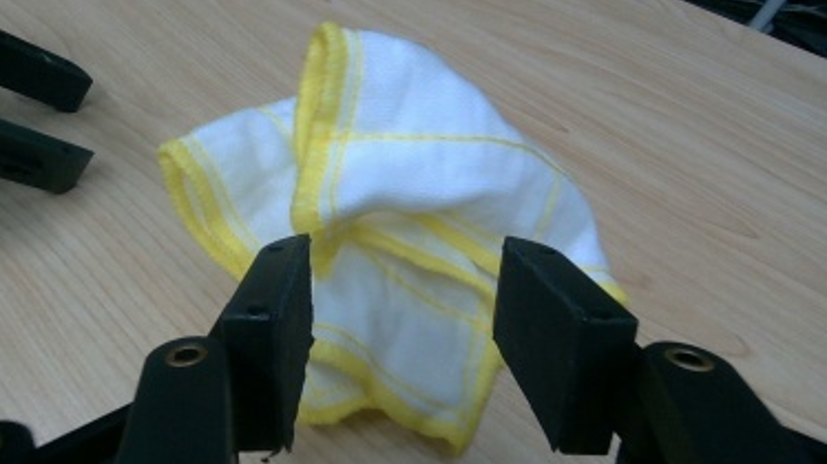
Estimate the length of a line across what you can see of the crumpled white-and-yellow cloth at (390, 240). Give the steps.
Actual size ≈ 13.6 cm
Endpoints: (284, 99), (494, 378)
Apparent size = √((494 - 284)² + (378 - 99)²) = 349 px
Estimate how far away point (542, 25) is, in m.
0.315
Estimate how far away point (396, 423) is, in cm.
16.4
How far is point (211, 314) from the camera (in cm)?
18.3
